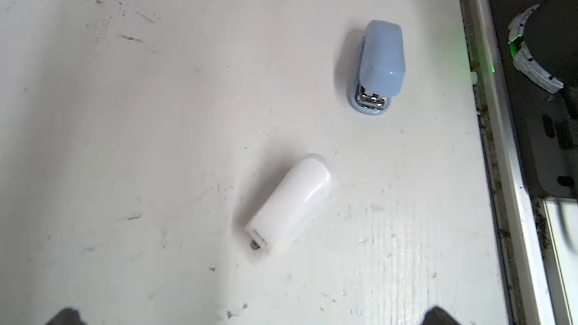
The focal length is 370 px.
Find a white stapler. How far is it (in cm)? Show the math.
Pixel: (288, 206)
Edge pixels: (256, 245), (325, 164)
Apparent span = √((325 − 256)² + (245 − 164)²) = 106 px
Physical span ≈ 5.8 cm
Distance = focal length × physical span ÷ apparent span = 370 × 5.8 ÷ 106 = 20.2 cm
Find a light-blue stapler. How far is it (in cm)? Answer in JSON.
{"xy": [379, 68], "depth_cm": 22.9}
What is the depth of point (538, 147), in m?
0.238
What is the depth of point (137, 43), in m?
0.280
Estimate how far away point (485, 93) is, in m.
0.265
